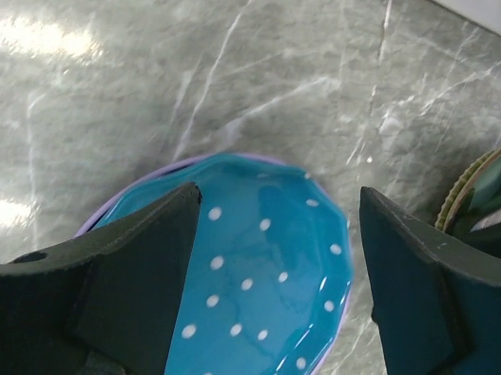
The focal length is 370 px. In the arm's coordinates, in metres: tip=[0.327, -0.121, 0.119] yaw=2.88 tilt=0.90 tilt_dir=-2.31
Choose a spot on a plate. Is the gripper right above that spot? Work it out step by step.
Plate: pixel (249, 290)
Where the gripper would land: (221, 168)
Error right in the picture ≈ 0.024 m
Error up in the picture ≈ -0.087 m
Picture right, in the arm's axes = (cos(yaw), sin(yaw)) = (cos(2.88), sin(2.88)) = (-0.966, 0.259)
Picture up, in the arm's axes = (-sin(yaw), cos(yaw)) = (-0.259, -0.966)
Move = error right × picture right + error up × picture up = 0.024 × (-0.966, 0.259) + (-0.087) × (-0.259, -0.966) = (-0.001, 0.090) m
New position = tip + move = (0.327, -0.121) + (-0.001, 0.090) = (0.326, -0.031) m
Distance to move = √((-0.001)² + 0.090²) = 0.090 m
Lined up (within 0.02 m)? 0.090 ≥ 0.02, so no
